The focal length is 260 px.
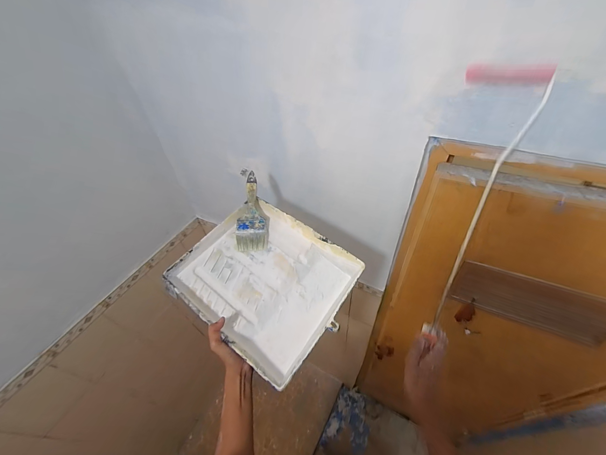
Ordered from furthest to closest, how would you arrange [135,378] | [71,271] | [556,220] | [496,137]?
[135,378] > [71,271] > [556,220] > [496,137]

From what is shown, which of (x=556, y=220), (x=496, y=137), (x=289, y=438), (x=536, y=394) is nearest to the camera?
(x=496, y=137)

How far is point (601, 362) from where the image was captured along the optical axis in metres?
0.696

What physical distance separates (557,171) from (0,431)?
1605mm

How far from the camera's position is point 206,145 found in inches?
45.94

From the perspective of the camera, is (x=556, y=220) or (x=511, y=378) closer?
(x=556, y=220)

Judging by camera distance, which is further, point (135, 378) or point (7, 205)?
point (135, 378)

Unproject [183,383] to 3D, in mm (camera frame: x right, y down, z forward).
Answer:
(-674, 878, 1452)

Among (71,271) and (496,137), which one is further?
(71,271)

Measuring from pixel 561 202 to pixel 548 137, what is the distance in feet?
0.423

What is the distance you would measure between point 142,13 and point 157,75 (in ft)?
0.531

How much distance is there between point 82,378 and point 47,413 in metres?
0.125

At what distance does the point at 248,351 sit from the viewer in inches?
19.59

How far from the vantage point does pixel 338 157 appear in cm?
66.7

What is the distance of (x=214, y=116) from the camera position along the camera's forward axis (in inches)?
44.84

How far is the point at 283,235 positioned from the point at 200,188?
76.5 cm

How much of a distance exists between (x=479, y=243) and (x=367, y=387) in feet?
4.492

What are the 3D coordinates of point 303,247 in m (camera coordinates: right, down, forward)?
(0.002, 0.050, 0.630)

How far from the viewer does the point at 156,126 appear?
0.975 m

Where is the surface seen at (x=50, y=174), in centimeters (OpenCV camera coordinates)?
(-55.5, -11.7, 56.8)

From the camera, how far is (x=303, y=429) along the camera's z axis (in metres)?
1.852

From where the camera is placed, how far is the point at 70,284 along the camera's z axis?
0.813 meters

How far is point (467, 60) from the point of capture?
1.343ft
